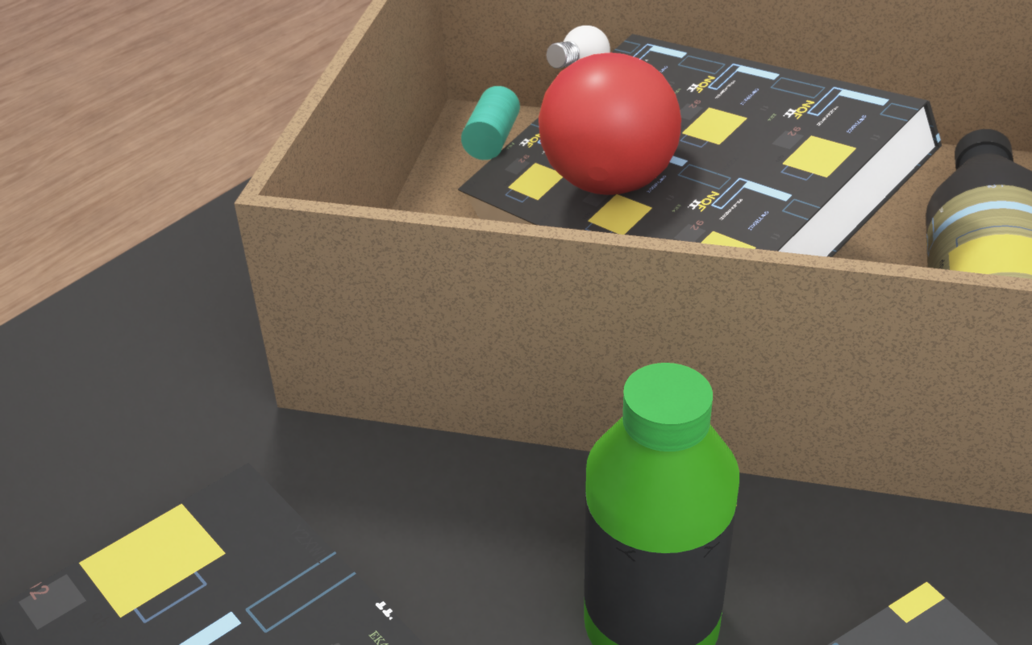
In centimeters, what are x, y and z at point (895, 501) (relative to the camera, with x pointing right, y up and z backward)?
(16.7, -7.9, -54.2)

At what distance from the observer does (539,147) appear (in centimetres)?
67.9

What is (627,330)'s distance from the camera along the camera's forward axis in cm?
51.8

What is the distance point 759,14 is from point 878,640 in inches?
15.95

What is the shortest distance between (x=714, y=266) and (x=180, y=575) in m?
0.244

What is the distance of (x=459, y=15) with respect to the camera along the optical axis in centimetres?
76.9

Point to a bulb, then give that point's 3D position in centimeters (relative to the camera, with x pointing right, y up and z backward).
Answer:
(577,47), at (3.4, 15.3, -68.5)

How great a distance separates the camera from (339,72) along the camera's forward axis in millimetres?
604

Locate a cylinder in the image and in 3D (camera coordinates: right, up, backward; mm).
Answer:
[490,122], at (-14, 110, -681)

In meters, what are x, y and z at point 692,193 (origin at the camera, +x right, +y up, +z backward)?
(0.084, 0.062, -0.590)

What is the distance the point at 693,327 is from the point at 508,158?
21.4cm

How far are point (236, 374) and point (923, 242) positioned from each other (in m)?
0.376

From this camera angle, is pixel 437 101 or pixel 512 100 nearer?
pixel 512 100

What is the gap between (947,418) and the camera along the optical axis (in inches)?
20.09

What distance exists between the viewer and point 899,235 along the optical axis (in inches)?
26.93

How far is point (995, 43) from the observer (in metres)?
0.706

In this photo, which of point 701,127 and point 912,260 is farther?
point 912,260

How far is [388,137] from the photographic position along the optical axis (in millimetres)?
694

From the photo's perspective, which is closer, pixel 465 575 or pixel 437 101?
pixel 465 575
